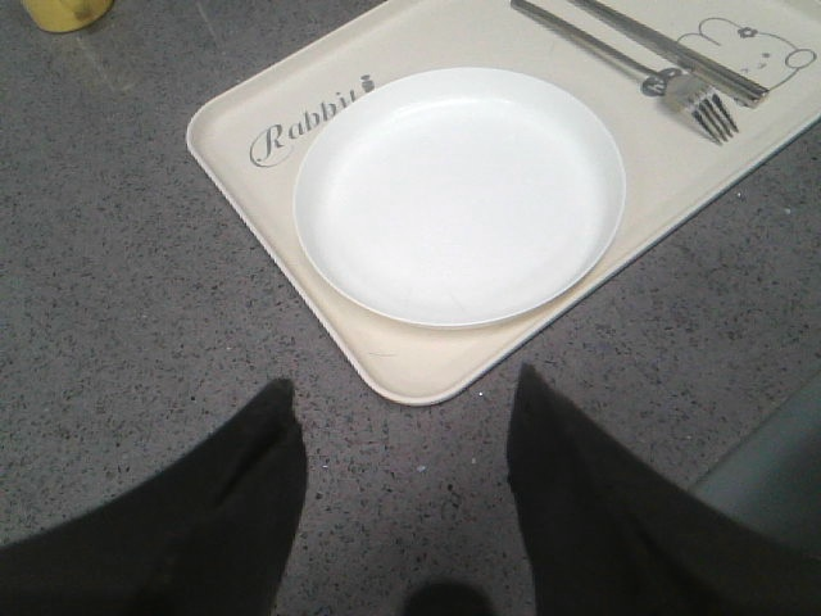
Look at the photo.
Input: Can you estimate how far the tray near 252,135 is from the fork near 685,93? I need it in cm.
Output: 27.1
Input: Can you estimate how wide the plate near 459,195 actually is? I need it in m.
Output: 0.181
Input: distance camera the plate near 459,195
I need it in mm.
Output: 364
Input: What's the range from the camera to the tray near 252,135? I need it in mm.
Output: 416
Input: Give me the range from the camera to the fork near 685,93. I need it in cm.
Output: 37.6
